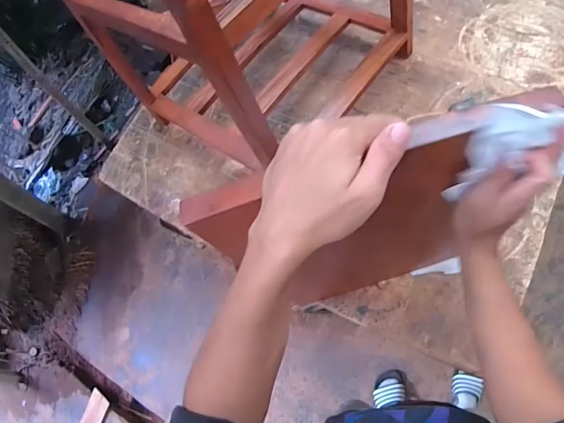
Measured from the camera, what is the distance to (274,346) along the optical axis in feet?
1.124

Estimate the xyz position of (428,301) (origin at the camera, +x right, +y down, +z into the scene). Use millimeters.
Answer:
(246, 156, 657)

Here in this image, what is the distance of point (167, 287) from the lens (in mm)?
1874

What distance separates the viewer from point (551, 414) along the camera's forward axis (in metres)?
0.309

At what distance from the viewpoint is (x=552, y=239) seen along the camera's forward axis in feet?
4.558

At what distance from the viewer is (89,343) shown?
1.922 metres

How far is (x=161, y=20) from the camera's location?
458 millimetres

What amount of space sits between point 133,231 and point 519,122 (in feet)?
6.758

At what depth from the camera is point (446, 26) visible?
87.1 centimetres

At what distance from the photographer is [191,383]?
13.95 inches

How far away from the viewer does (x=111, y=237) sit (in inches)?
83.05

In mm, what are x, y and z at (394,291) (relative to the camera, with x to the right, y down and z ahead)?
(189, 138, 675)

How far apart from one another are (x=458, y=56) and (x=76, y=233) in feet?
6.996

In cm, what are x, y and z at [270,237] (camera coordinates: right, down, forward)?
(-0.8, 1.9, 30.2)
